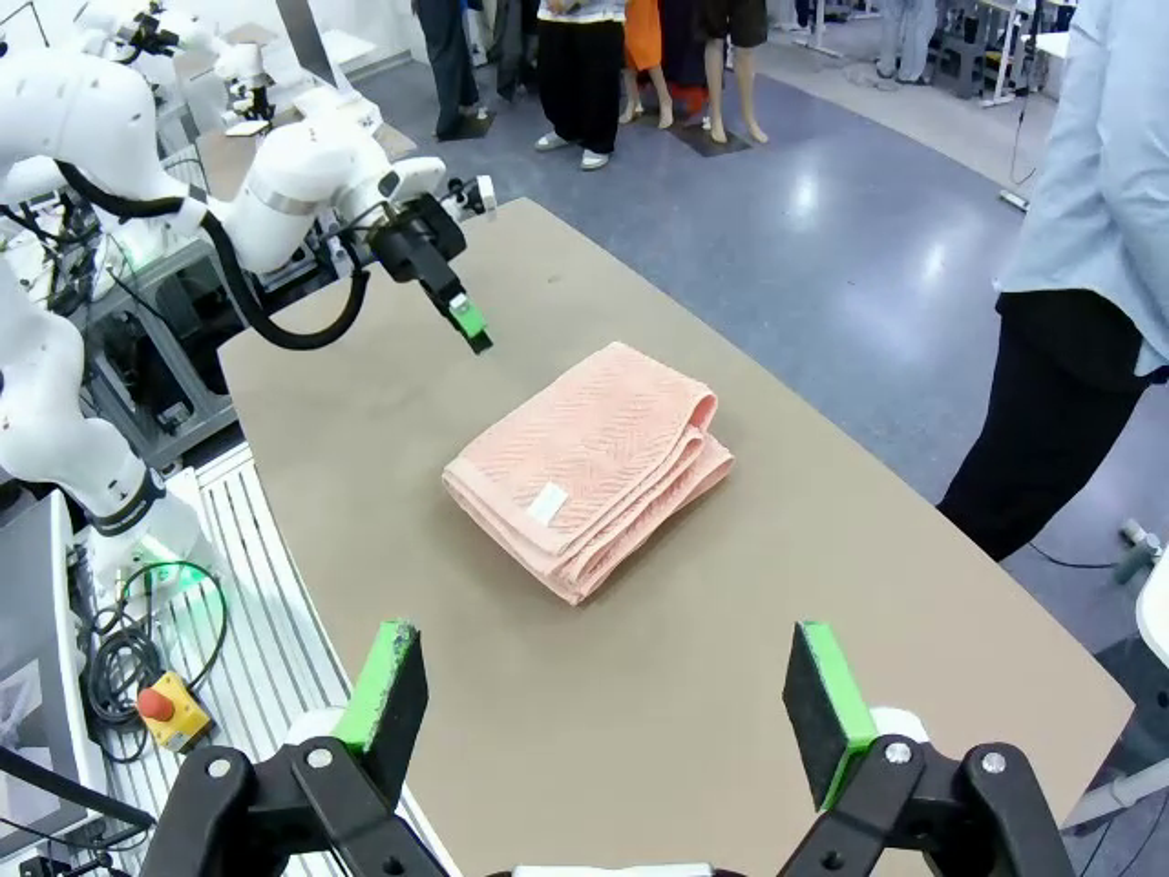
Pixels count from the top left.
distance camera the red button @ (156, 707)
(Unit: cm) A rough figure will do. 62
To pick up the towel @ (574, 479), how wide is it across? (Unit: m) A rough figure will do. 0.26
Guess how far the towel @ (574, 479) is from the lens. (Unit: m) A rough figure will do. 0.64
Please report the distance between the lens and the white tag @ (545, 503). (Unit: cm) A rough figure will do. 62
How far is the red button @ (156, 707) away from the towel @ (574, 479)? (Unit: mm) 575
